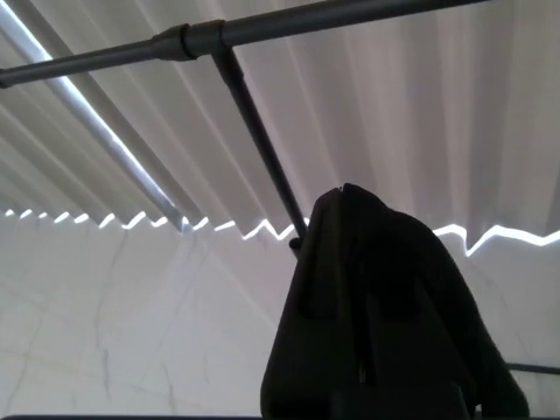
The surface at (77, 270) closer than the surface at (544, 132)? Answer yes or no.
No.
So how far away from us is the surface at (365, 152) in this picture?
1.21 m.
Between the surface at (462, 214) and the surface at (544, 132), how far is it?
0.39 m.
